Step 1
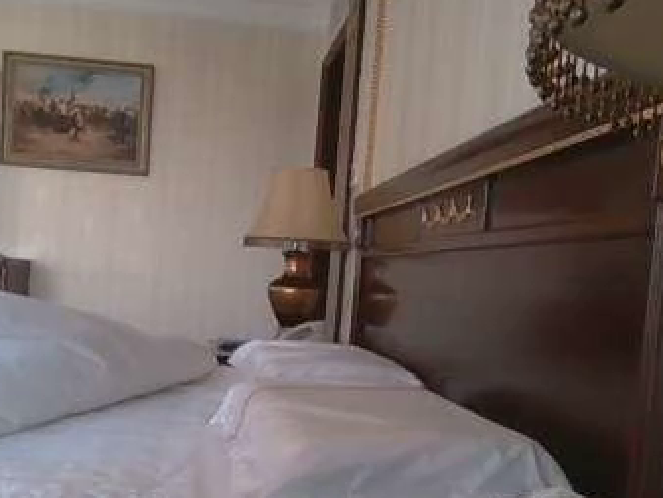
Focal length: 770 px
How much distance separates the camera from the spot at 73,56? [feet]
13.9 ft.
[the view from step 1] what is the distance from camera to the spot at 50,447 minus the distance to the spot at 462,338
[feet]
-1.3 ft.
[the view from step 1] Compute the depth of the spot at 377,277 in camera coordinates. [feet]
8.0 ft.
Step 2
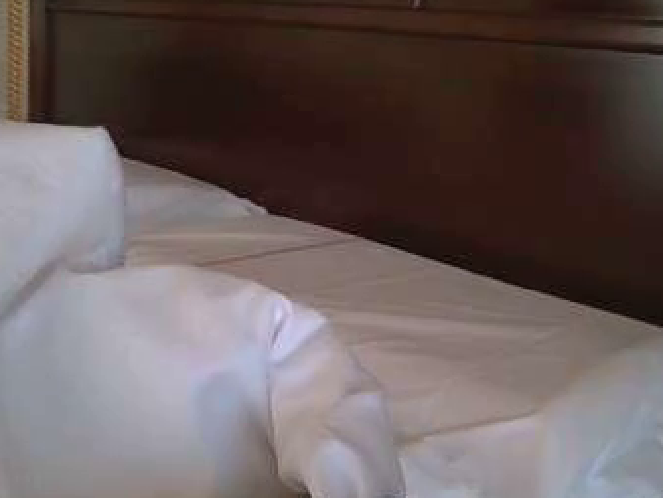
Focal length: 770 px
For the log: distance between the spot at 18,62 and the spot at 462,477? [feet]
6.1 ft.
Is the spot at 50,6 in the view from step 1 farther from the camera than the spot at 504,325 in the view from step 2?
Yes.
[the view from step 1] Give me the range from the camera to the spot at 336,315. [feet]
10.7 ft.
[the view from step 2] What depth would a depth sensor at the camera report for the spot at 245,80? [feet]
4.6 ft.
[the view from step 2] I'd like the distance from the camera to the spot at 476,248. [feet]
3.6 ft.
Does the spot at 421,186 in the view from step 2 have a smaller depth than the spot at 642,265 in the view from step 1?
No.
